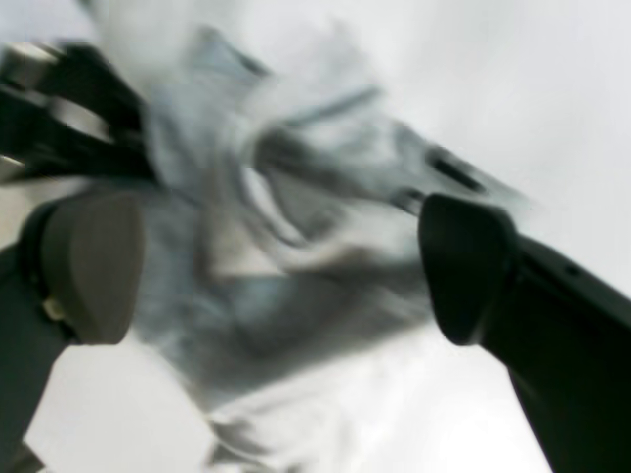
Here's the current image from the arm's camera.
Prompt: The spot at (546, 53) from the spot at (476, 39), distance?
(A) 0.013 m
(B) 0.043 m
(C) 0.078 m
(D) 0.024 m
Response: B

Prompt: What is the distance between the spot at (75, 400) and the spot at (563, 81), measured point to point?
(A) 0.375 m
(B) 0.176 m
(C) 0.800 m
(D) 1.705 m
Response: A

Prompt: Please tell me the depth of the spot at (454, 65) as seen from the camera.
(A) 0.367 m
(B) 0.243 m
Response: B

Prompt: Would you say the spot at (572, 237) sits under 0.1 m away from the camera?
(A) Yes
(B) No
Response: B

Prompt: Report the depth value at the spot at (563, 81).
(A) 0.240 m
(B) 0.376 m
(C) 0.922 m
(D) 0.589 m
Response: A

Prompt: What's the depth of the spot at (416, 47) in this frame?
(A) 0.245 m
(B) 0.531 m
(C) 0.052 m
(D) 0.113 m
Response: A

